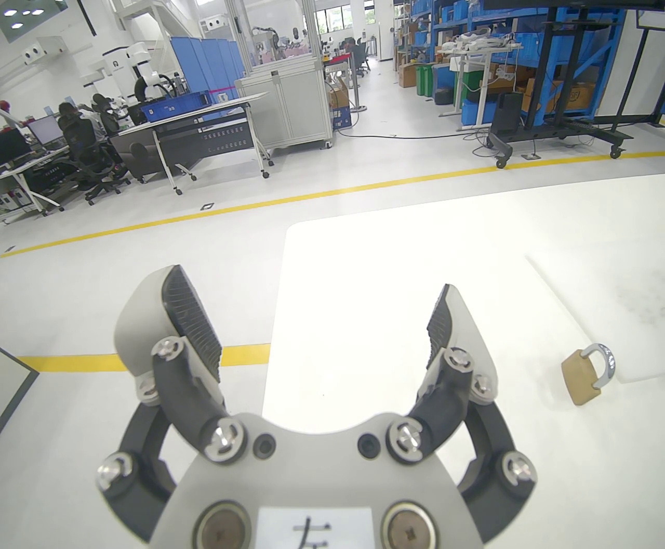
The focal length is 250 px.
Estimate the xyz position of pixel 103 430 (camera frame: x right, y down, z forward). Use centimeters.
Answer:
(-96.0, 67.9, 100.6)

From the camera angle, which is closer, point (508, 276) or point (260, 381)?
point (508, 276)

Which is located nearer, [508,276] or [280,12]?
[508,276]

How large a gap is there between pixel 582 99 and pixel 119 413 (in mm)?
4231

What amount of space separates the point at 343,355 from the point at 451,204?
14.75 inches

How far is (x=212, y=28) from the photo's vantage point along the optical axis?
4.899 metres

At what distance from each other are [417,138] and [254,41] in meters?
2.015

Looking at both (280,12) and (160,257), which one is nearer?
(160,257)

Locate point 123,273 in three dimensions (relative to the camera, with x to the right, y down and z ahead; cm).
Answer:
(-153.0, -0.8, 184.8)

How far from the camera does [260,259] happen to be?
1666mm

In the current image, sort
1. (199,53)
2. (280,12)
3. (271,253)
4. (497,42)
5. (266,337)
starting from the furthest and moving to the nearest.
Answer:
(199,53) > (280,12) > (497,42) > (271,253) > (266,337)

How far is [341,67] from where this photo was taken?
155.39 inches

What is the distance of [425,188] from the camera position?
194.6 cm

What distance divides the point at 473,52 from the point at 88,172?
16.523 ft

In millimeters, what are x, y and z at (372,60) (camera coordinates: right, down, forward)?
(1252, -5475, 6099)

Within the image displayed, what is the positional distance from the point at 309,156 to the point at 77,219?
9.872 feet

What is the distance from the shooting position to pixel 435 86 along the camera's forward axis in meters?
3.640

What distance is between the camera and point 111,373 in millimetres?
1207

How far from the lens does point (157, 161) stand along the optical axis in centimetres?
328.5

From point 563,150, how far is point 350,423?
9.750ft

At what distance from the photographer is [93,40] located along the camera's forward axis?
438.1 centimetres

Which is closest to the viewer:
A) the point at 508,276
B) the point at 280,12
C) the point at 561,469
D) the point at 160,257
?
the point at 561,469

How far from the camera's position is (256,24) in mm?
2504
